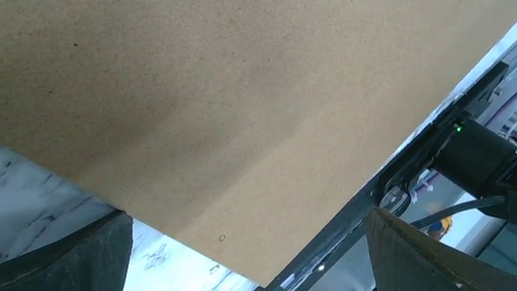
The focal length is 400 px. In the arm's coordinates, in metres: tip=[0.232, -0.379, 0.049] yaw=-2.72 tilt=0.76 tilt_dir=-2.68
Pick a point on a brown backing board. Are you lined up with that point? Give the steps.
Brown backing board: pixel (218, 70)
Spot straight below the gripper: (201, 171)
Gap right in the picture ≈ 0.013 m
Gap up in the picture ≈ 0.044 m
Picture right, in the arm's axes = (cos(yaw), sin(yaw)) = (cos(-2.72), sin(-2.72)) = (-0.912, -0.409)
Picture up, in the arm's axes = (-sin(yaw), cos(yaw)) = (0.409, -0.912)
Move = gap right × picture right + gap up × picture up = 0.013 × (-0.912, -0.409) + 0.044 × (0.409, -0.912) = (0.006, -0.045) m
New position = tip + move = (0.232, -0.379) + (0.006, -0.045) = (0.238, -0.424) m
Distance to move = √(0.006² + (-0.045)²) = 0.045 m
Lined up (within 0.02 m)? 0.045 ≥ 0.02, so no
